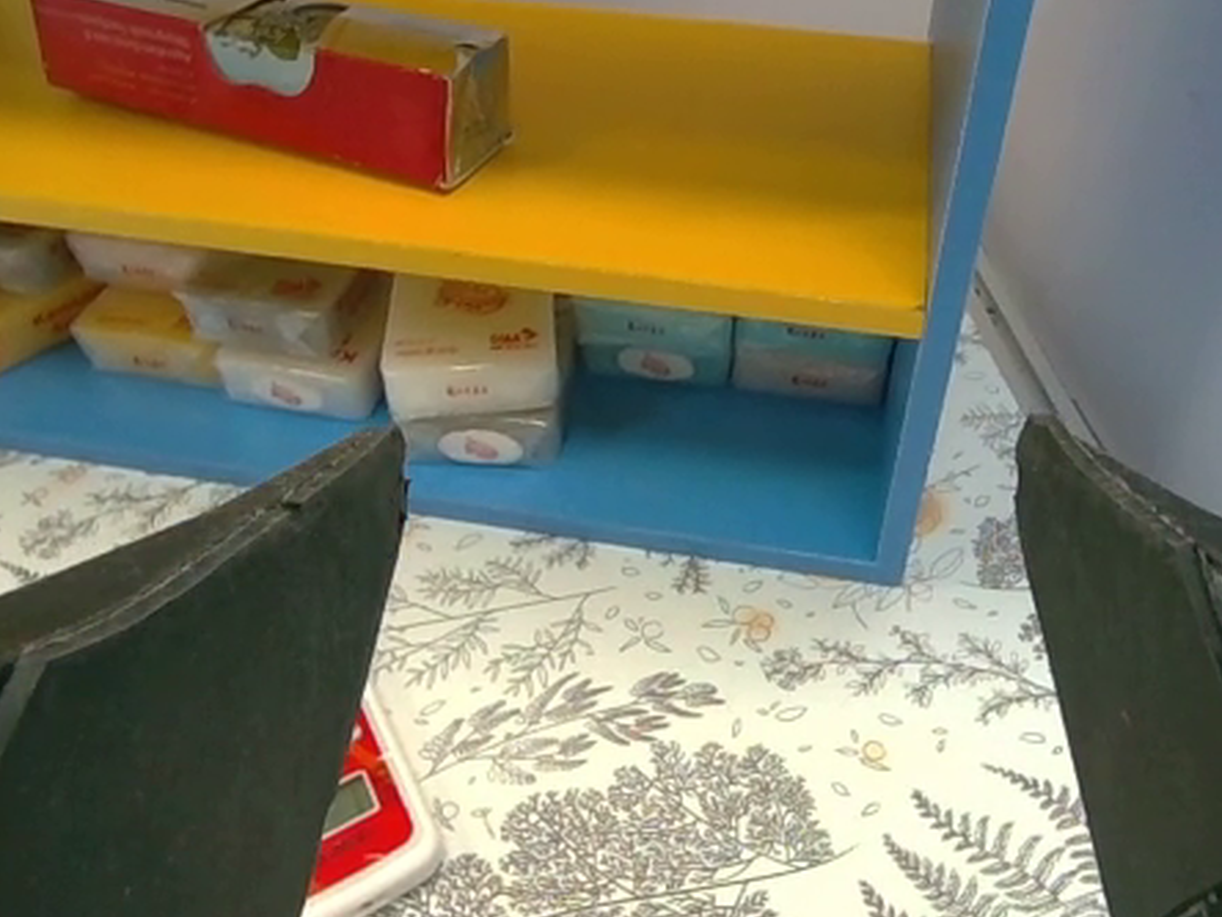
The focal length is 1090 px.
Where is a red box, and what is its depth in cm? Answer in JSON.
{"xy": [397, 95], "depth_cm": 37.4}
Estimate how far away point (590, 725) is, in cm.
38.7
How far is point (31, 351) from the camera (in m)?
0.501
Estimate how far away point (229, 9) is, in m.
0.399
